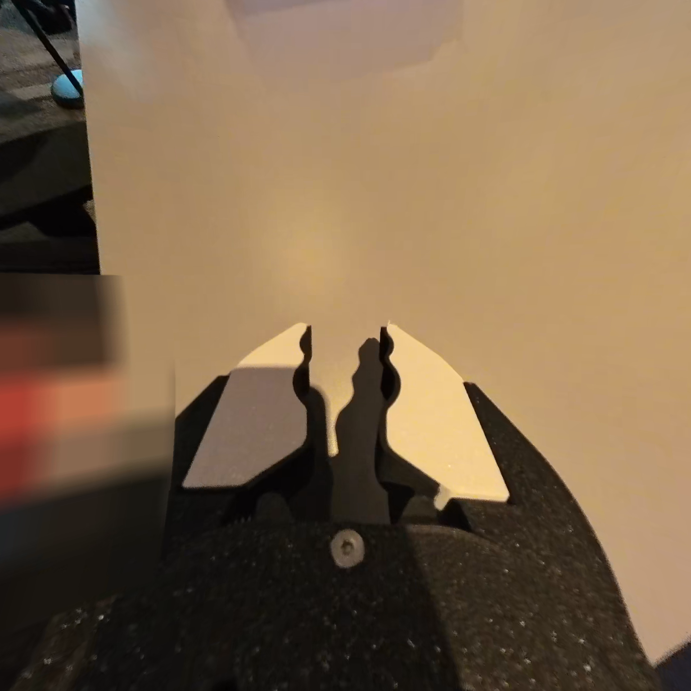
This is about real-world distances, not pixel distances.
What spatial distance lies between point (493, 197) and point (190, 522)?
244mm

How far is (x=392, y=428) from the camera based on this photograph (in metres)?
0.075

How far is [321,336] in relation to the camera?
0.556 feet

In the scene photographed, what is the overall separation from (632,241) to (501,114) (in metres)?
0.139

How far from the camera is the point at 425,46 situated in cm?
25.9

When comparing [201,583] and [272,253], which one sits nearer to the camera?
[201,583]

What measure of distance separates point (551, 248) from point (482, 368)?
10.1cm

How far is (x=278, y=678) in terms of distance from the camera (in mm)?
36

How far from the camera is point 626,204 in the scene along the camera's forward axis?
0.674ft

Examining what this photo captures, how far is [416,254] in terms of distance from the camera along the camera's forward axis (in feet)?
0.620

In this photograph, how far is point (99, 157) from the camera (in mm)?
210

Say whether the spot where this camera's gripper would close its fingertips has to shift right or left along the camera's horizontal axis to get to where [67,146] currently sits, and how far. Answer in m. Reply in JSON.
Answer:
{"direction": "left", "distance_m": 0.299}

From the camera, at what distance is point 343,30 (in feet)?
0.868

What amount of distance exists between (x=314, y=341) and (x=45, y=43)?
202.2cm

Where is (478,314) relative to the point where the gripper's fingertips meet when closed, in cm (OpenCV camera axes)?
(8.1, -0.8, 3.3)

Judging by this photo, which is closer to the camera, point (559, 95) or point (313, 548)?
point (313, 548)

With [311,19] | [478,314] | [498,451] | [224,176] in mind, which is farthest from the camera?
[311,19]

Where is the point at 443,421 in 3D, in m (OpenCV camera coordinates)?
(0.026, 0.020, 0.077)

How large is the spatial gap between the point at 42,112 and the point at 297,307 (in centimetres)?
210.3

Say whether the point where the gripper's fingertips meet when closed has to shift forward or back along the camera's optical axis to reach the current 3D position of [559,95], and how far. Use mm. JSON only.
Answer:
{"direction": "forward", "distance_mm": 98}

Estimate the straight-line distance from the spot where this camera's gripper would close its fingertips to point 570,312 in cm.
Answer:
14.3

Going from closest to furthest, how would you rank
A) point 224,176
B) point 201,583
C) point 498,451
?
point 201,583
point 498,451
point 224,176

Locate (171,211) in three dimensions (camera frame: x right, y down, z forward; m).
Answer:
(-0.118, -0.091, 0.196)

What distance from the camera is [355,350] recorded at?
16.7cm

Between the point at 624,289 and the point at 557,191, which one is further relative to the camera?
the point at 557,191

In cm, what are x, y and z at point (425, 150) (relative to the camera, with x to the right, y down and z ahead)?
(6.1, -14.7, 21.9)

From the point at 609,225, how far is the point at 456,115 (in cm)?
14.1
